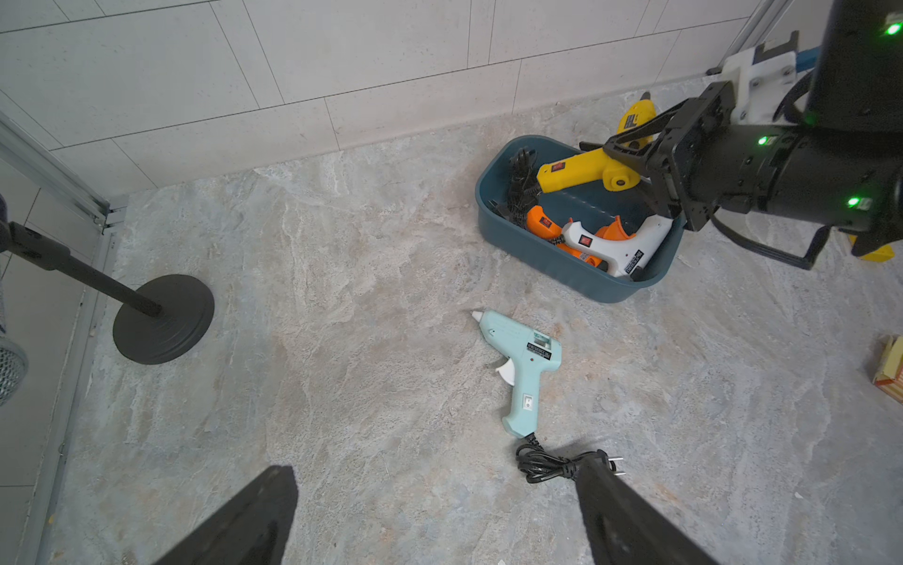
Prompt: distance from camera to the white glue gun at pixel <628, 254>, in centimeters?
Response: Roughly 38.0 centimeters.

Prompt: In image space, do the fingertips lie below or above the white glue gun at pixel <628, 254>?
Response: Below.

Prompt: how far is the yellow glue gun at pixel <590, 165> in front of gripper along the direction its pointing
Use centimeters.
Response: Roughly 32.2 centimeters.

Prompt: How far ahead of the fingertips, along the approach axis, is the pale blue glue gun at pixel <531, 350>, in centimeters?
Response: Roughly 22.5 centimeters.

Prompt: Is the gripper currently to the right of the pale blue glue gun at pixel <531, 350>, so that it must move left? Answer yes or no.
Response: No.

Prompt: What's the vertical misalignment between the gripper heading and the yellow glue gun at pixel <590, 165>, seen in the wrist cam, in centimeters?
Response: 4.9 centimeters up.

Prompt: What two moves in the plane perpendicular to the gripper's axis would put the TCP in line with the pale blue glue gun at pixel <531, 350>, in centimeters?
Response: 10.3 centimeters to the right and 12.1 centimeters down.

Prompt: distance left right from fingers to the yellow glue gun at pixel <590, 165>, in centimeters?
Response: 17.4 centimeters to the right.

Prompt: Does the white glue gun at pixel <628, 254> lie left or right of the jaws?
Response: Right.

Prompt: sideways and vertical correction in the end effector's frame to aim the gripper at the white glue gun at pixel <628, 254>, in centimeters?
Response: 22.9 centimeters to the right and 4.2 centimeters down.

